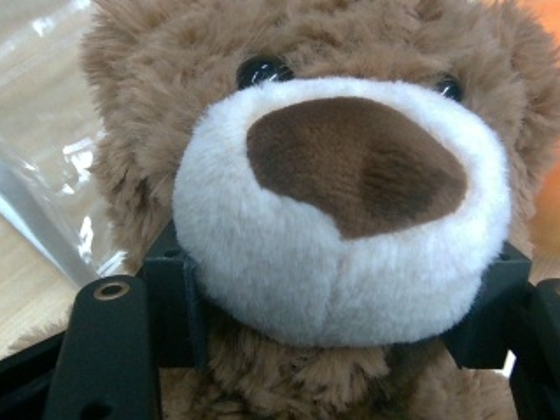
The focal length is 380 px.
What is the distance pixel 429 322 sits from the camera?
71mm

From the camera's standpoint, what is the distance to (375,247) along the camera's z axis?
65 millimetres

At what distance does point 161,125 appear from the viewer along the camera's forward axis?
0.087 metres

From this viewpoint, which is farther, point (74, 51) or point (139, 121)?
point (74, 51)

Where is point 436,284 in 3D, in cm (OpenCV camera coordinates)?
(2.8, 1.3, 6.8)

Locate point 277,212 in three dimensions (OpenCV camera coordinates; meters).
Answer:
(0.000, 0.000, 0.067)

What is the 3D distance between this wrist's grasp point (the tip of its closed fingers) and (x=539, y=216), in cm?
10.9

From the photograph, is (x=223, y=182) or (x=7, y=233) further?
(x=7, y=233)

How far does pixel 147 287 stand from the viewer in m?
0.074

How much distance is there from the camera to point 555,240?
0.535ft

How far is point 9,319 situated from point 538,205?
10.51 inches

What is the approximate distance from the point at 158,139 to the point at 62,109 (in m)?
0.242

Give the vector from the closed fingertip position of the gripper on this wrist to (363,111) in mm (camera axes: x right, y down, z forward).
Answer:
(5, -22, -37)

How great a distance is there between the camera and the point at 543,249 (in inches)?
6.80

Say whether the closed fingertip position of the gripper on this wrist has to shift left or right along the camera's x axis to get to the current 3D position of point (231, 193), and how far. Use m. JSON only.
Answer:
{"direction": "left", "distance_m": 0.020}

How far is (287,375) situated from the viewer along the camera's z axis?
8.2cm

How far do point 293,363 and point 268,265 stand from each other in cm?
2.6

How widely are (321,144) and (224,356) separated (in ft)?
0.167

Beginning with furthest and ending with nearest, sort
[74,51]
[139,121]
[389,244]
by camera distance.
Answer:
1. [74,51]
2. [139,121]
3. [389,244]

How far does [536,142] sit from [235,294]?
79 mm

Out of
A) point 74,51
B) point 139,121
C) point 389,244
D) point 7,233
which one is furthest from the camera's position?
point 74,51

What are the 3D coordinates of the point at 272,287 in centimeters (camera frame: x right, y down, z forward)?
(-0.1, 1.5, 7.1)

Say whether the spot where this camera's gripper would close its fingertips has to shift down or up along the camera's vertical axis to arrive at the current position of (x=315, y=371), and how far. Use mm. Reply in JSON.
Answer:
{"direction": "down", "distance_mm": 32}

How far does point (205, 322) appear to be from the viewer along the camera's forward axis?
83 millimetres

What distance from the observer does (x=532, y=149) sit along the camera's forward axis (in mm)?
91
